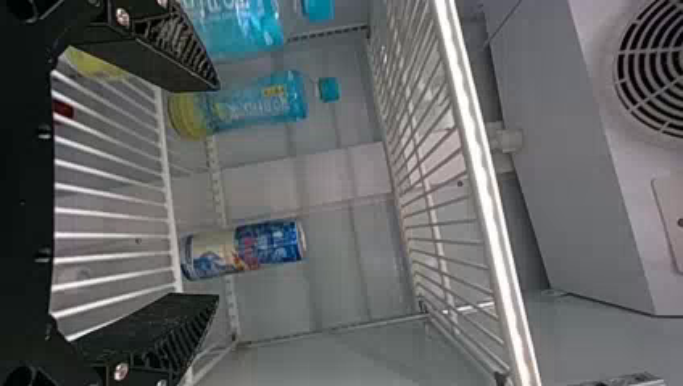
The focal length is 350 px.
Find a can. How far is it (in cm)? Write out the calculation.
Position in the image: (226, 253)
Opposite edges: (182, 260), (304, 238)
Apparent span = √((304 - 182)² + (260 - 238)²) = 124 px
Physical span ≈ 13.3 cm
Distance from the camera = focal length × physical span / apparent span = 350 × 13.3 / 124 = 37.5 cm
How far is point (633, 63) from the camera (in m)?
0.349
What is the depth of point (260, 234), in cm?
38.0
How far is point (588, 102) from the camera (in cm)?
38.4
